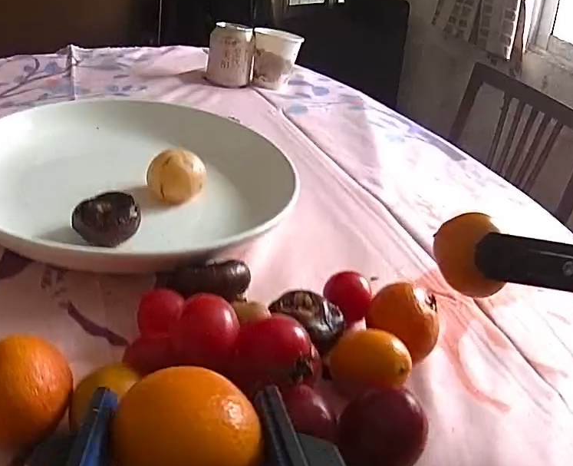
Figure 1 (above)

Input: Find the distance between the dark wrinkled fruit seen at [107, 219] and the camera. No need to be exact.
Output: About 11 in.
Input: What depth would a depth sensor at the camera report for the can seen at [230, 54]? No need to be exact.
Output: About 25 in.
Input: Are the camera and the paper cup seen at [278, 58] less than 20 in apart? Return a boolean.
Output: False
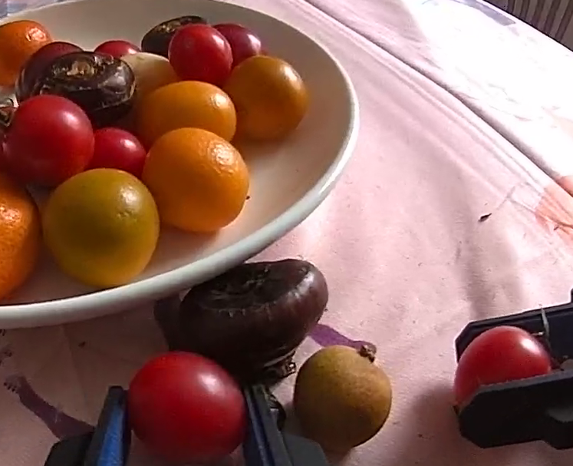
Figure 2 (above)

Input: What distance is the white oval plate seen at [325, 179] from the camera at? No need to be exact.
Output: About 6 in.
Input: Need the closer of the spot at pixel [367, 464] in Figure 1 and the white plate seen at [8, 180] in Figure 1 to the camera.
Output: The spot at pixel [367, 464] in Figure 1.
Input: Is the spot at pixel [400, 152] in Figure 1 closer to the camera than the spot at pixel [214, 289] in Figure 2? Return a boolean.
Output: False
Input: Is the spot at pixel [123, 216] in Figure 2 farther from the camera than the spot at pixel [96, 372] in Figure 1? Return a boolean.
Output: False
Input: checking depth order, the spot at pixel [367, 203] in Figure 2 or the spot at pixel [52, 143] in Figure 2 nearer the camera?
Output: The spot at pixel [52, 143] in Figure 2.
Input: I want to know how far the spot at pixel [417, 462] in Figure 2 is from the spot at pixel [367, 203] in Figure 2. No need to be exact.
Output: About 4 in.
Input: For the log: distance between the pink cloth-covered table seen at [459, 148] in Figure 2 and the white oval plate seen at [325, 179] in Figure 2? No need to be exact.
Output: About 5 in.
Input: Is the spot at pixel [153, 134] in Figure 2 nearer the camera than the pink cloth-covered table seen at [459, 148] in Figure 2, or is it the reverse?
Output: The spot at pixel [153, 134] in Figure 2.
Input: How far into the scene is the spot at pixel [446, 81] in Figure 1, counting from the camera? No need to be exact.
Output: About 66 in.
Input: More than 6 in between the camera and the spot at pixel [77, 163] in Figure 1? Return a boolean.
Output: True
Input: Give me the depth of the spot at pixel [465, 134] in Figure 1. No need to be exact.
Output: About 43 in.
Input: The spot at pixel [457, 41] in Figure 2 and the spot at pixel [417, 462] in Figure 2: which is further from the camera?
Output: The spot at pixel [457, 41] in Figure 2.
